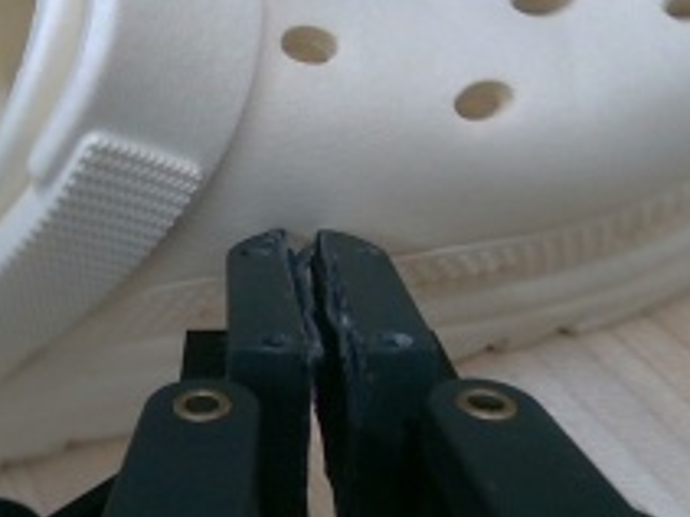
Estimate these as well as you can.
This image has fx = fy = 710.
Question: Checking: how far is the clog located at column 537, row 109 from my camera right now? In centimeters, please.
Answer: 10.2cm

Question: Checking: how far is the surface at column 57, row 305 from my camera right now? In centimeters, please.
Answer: 9.1cm

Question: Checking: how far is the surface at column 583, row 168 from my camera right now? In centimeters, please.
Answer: 10.8cm

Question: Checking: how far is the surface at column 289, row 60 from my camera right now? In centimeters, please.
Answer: 9.2cm

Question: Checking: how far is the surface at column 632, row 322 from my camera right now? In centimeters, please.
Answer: 15.4cm

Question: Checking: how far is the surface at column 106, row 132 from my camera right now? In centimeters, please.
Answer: 7.7cm

